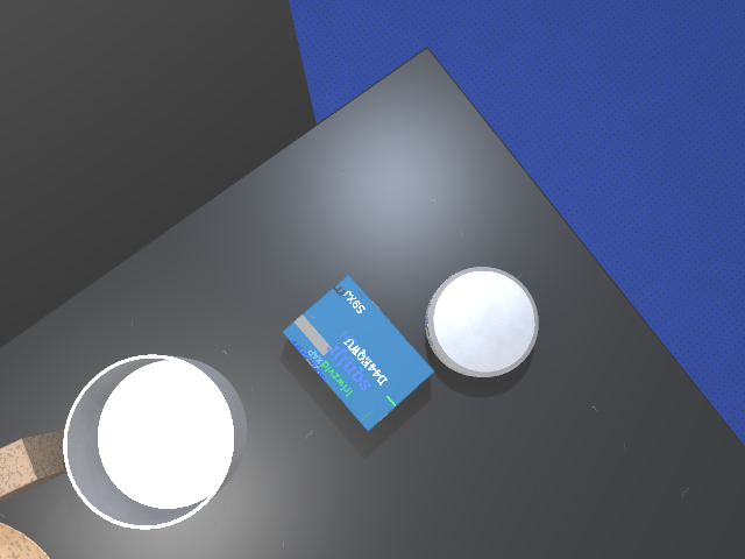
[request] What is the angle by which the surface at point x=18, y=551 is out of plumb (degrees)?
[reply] 67
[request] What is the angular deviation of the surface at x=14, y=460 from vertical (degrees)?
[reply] 90
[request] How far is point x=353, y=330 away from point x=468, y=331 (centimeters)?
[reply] 8.8
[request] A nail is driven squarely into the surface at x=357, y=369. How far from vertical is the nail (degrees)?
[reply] 0
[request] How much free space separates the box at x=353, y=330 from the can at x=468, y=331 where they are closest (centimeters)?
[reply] 1.2
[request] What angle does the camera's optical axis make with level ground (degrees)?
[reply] 82
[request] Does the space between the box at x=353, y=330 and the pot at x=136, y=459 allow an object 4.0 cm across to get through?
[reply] Yes.
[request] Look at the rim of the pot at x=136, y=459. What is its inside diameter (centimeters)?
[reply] 11.7
